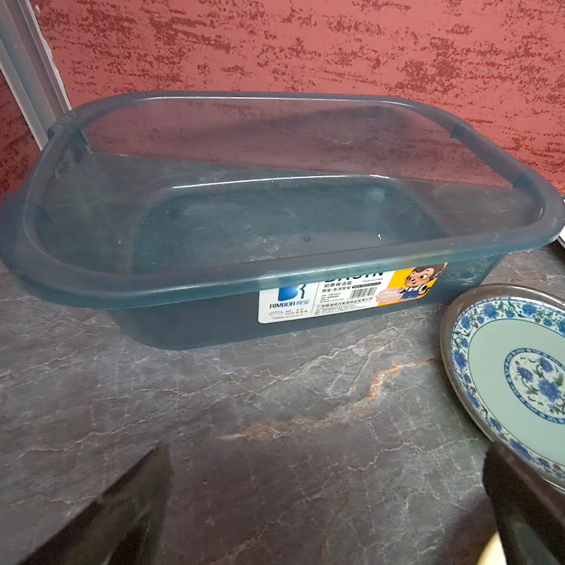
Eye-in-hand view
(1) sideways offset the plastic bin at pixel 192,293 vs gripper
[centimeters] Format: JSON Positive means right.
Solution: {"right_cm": -6.0}
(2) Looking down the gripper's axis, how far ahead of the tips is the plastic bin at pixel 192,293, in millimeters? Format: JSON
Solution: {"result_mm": 66}
